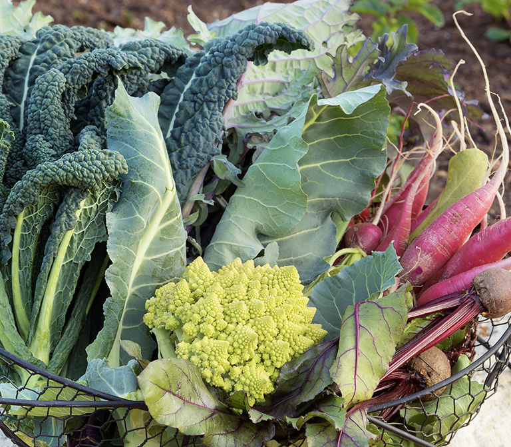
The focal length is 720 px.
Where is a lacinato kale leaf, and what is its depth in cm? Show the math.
Position in the image: (213, 94)
Endpoints: (169, 156), (265, 23)
Span in the image = √((265 - 169)² + (156 - 23)²) = 164 px
True span ≈ 14.4 cm
Depth = focal length · true span / span in the image = 720 · 14.4 / 164 = 63.2 cm
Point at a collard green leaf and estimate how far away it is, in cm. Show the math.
Position in the image: (139, 226)
Endpoints: (123, 362), (147, 94)
Span in the image = √((147 - 123)² + (362 - 94)²) = 269 px
True span ≈ 21.7 cm
Depth = focal length · true span / span in the image = 720 · 21.7 / 269 = 58.1 cm
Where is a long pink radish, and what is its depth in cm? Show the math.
Position in the image: (454, 217)
Endpoints: (416, 285), (486, 71)
Span in the image = √((486 - 416)² + (285 - 71)²) = 225 px
True span ≈ 19.9 cm
Depth = focal length · true span / span in the image = 720 · 19.9 / 225 = 63.7 cm
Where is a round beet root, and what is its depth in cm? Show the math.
Position in the image: (432, 369)
Endpoints: (428, 349), (434, 398)
Span in the image = √((434 - 428)² + (398 - 349)²) = 49 px
True span ≈ 3.9 cm
Depth = focal length · true span / span in the image = 720 · 3.9 / 49 = 57.3 cm
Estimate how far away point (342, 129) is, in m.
0.63
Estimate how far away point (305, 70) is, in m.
0.74
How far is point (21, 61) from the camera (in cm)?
65.6
